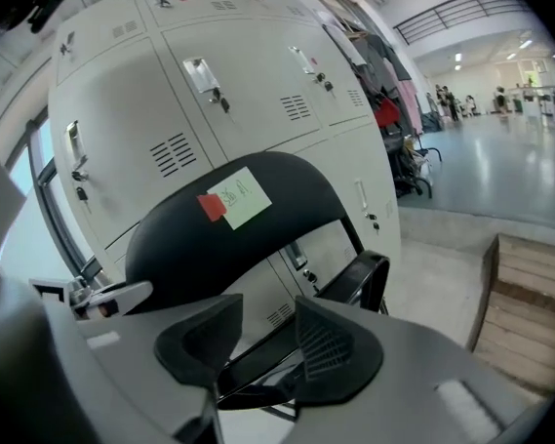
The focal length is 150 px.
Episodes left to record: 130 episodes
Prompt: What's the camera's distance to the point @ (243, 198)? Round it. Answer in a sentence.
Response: The z-distance from the camera to the point @ (243, 198) is 23 centimeters.

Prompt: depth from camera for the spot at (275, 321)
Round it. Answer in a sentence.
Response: Along the camera's viewing axis, the spot at (275, 321) is 35 centimeters out.

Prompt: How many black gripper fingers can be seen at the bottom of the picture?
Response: Two fingers

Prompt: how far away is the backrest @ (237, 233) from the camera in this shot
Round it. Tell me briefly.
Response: From the lens, the backrest @ (237, 233) is about 23 centimeters away.

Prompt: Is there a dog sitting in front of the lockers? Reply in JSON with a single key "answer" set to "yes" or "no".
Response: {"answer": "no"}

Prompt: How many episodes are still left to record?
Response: There are 130 episodes left to record.

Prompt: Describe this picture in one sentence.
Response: A wide-angle view from a gripper shows a black chair with notes stuck to its back, in front of pale metal lockers, with a large bright room in the background.

